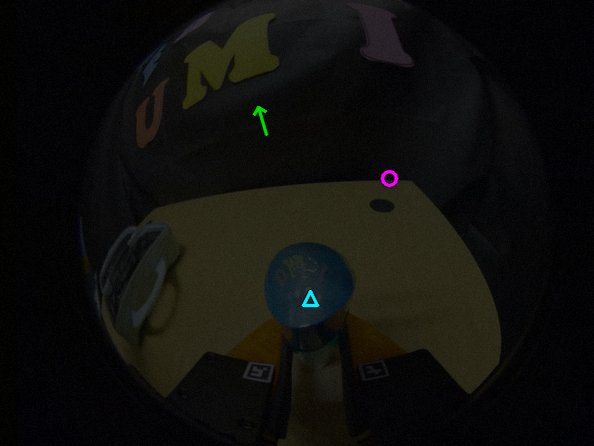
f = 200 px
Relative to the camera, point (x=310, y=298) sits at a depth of 6.6 centimetres.
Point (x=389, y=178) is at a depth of 60.9 centimetres.
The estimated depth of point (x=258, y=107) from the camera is 51.3 centimetres.
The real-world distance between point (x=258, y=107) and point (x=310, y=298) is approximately 62.9 centimetres.
